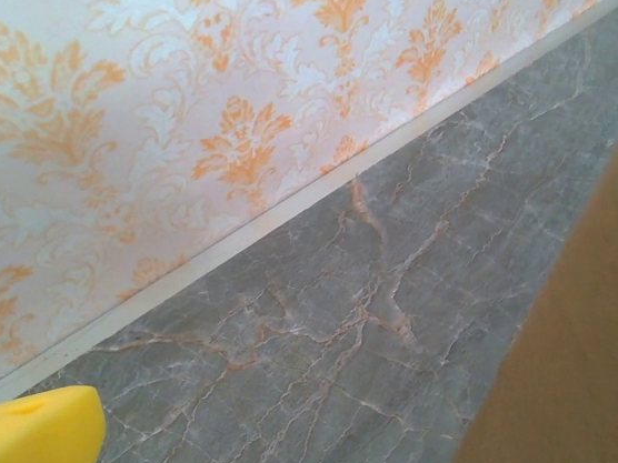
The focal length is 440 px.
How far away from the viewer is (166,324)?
20.7 cm

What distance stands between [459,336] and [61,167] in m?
0.182

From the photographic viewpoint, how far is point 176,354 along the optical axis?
19.8cm

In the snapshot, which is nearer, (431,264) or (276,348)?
(276,348)

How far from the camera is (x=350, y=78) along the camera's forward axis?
0.819ft

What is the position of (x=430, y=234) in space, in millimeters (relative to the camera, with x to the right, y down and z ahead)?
(64, 2, 231)

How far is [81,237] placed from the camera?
196 mm

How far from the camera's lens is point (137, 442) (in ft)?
0.574

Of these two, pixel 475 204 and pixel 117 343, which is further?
pixel 475 204

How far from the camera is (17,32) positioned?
0.138 meters

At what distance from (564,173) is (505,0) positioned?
135 mm

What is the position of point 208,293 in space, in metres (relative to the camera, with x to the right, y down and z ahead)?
(-0.050, 0.031, 0.217)

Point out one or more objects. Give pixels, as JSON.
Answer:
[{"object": "cardboard", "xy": [582, 368]}]

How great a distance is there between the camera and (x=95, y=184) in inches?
7.30

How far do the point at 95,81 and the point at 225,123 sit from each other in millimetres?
63

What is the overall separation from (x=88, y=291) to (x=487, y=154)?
0.236m

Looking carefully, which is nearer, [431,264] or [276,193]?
[431,264]

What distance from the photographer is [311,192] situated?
261mm
